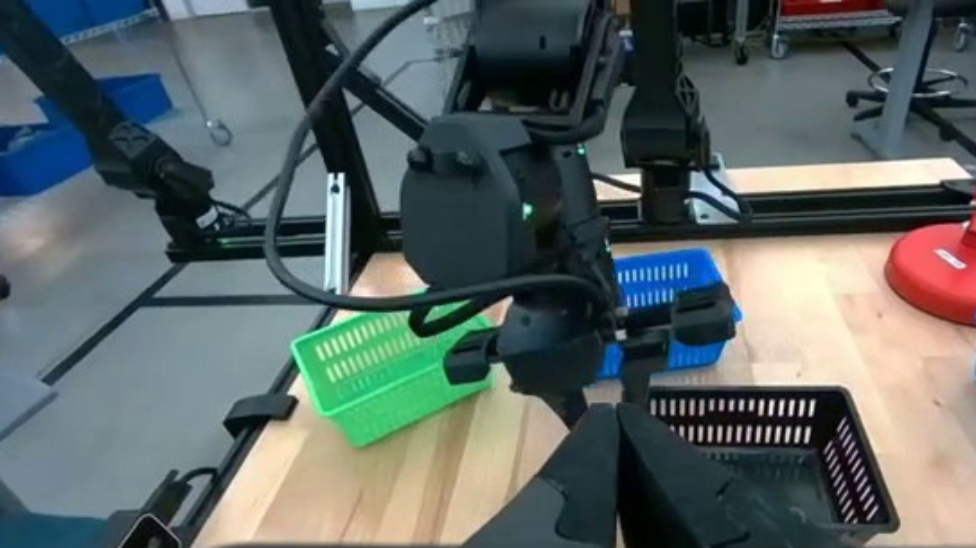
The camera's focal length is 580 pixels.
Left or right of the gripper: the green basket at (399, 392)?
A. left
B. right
A. left
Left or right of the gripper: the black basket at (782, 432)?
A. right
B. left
A. right
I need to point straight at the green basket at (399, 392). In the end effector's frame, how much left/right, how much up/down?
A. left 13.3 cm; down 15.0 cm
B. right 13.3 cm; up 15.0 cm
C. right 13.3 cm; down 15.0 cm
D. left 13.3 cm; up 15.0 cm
A. left 13.3 cm; down 15.0 cm
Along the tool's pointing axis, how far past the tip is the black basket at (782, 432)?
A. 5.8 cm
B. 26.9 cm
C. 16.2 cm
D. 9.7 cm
B. 26.9 cm
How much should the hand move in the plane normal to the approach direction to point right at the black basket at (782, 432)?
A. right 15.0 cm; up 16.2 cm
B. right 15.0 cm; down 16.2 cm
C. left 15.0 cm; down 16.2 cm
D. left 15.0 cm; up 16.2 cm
B. right 15.0 cm; down 16.2 cm
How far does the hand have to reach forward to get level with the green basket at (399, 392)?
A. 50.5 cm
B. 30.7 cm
B. 30.7 cm
